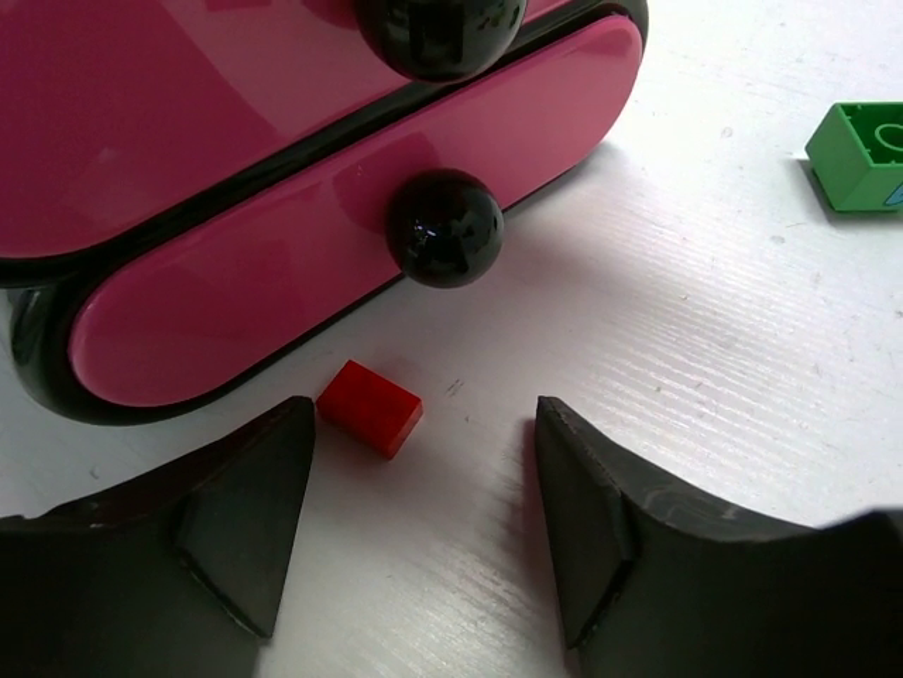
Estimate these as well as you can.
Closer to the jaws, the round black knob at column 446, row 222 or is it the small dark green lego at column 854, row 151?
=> the round black knob
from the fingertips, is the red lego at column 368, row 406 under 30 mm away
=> yes
